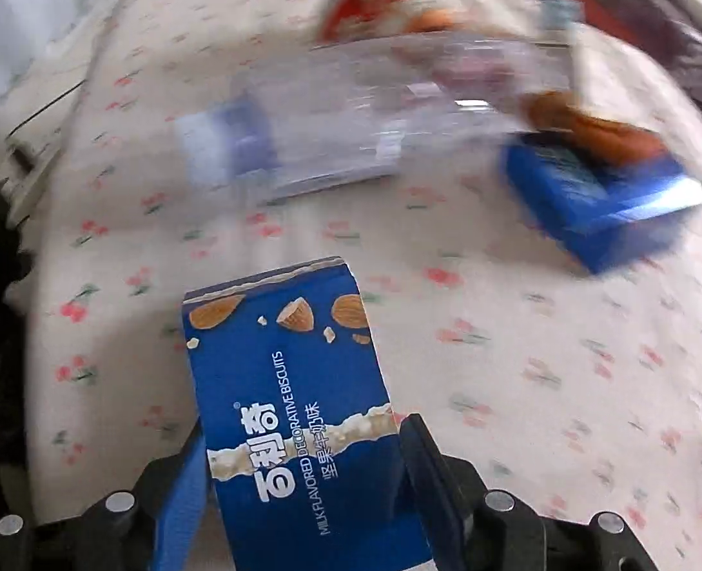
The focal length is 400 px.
Point 98,278 appears at a camera distance of 14.1 centimeters.
Ranking point 446,417 and point 149,5 by depth, the farther comes out as point 149,5.
Relative to the camera, point 71,326 sits at a depth of 13.0 centimeters.
Point 195,19 has a depth from the camera of 23.8 centimeters.
The depth at point 607,345 is 16.2 centimeters.
